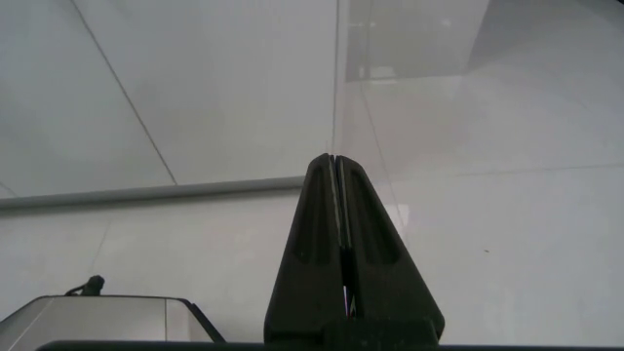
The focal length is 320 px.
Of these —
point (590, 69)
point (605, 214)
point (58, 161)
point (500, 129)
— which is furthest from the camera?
point (590, 69)

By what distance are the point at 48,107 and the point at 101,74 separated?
0.448 ft

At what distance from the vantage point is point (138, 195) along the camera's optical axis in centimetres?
85.3

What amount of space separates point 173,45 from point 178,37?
1.8 cm

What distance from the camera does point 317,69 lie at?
0.579 meters

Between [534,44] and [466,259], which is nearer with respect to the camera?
[466,259]

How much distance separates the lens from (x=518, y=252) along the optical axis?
76.8cm

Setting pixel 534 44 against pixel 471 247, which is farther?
pixel 534 44

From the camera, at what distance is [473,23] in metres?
1.134

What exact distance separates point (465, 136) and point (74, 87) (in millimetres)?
1026

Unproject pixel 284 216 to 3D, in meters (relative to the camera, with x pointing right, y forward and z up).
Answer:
(-0.072, 0.827, -0.107)

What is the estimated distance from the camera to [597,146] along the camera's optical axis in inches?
39.14

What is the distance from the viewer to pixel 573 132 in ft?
3.400

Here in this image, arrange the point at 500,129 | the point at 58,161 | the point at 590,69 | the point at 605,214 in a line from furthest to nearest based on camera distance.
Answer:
the point at 590,69
the point at 500,129
the point at 605,214
the point at 58,161

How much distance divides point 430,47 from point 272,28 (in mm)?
883

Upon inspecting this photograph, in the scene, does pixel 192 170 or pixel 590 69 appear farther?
pixel 590 69

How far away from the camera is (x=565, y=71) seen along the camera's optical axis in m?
1.251

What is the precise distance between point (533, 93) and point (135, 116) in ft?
4.257

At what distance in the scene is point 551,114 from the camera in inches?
42.83

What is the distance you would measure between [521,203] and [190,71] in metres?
0.875

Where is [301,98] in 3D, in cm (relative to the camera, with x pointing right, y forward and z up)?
(-2.0, 61.9, 14.9)

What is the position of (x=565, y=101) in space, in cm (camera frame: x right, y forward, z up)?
(90.5, 113.2, 26.5)

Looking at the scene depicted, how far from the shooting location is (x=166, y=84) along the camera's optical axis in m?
0.565
